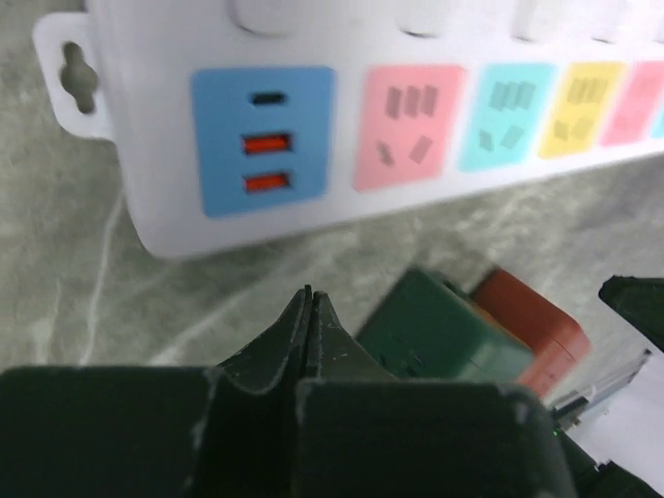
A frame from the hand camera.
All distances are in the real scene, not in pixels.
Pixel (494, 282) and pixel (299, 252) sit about 5.5 inches from each other.
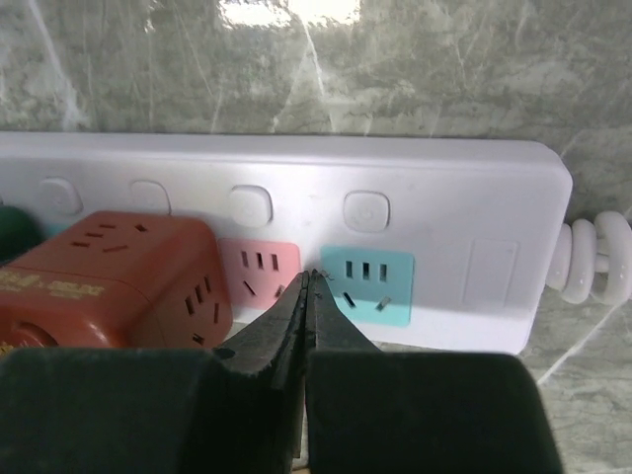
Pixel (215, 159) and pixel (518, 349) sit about 5.1 inches from each other.
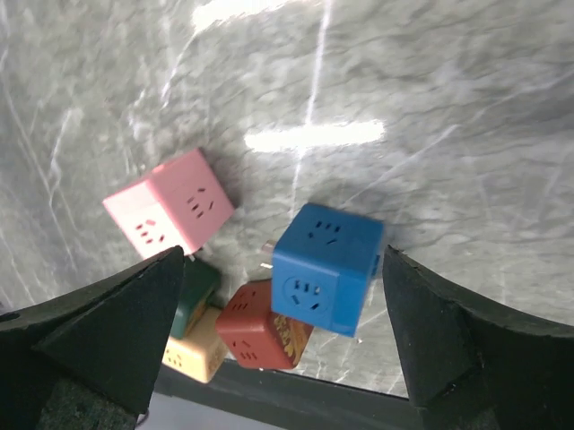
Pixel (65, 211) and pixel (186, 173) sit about 8.9 inches from each other.
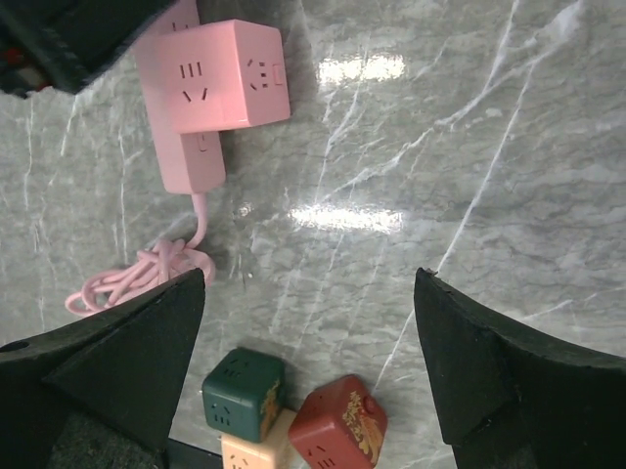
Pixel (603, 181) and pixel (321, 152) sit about 7.0 inches from each other.
